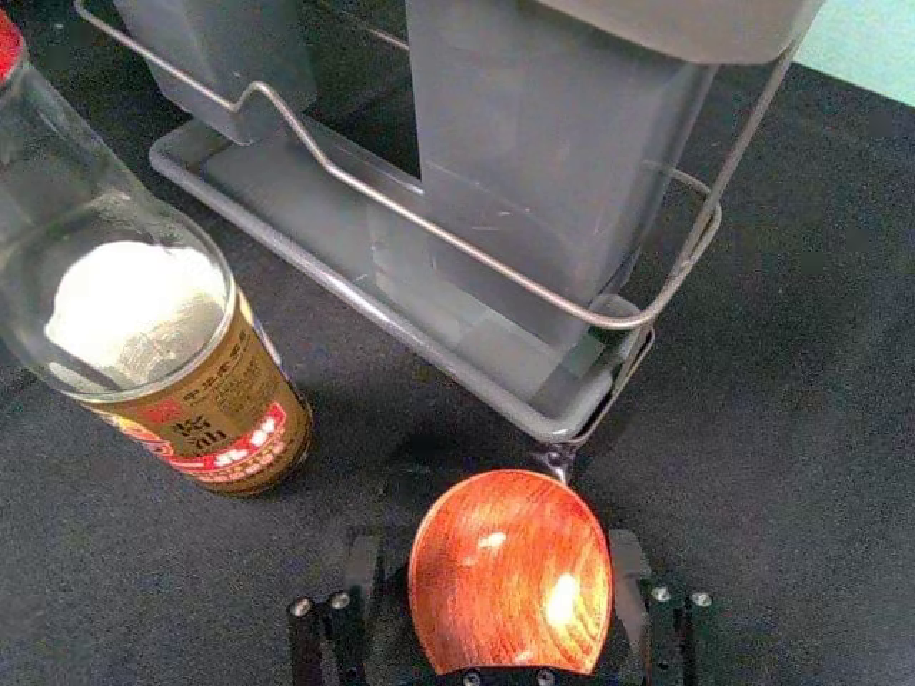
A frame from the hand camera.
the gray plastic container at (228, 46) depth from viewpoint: 19.1 cm.
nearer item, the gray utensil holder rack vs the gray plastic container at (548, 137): The gray plastic container.
